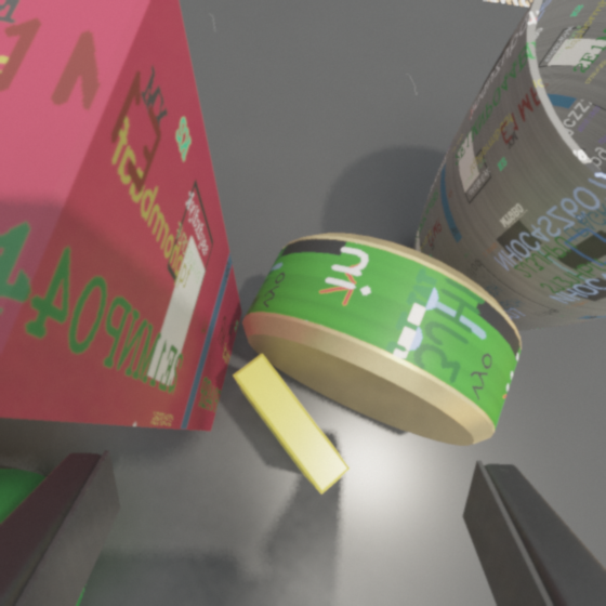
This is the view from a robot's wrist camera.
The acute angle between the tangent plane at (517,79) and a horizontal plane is 90 degrees.
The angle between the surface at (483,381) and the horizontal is 36 degrees.
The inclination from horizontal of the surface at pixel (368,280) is 20 degrees.
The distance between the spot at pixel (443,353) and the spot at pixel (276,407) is 0.048 m.
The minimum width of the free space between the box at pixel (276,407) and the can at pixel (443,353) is 0.004 m.
